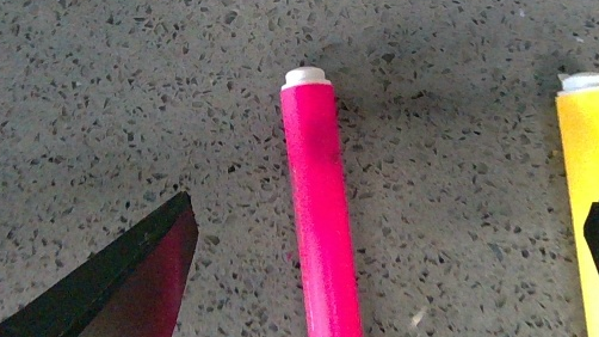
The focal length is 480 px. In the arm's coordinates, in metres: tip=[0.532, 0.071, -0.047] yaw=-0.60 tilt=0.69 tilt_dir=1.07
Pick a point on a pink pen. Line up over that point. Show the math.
Pink pen: at (334, 326)
Spot straight below the gripper: (380, 201)
Gap right in the picture ≈ -0.013 m
Gap up in the picture ≈ -0.034 m
Picture right, in the arm's axes = (cos(yaw), sin(yaw)) = (cos(-0.60), sin(-0.60)) = (0.825, -0.565)
Picture up, in the arm's axes = (-sin(yaw), cos(yaw)) = (0.565, 0.825)
Move = gap right * picture right + gap up * picture up = -0.013 * (0.825, -0.565) + (-0.034) * (0.565, 0.825) = (-0.030, -0.021) m
New position = tip + move = (0.532, 0.071) + (-0.030, -0.021) = (0.502, 0.050) m
Length of the move = sqrt((-0.030)^2 + (-0.021)^2) = 0.037 m
Lined up to begin with (within 0.02 m)? 0.037 >= 0.02, so no
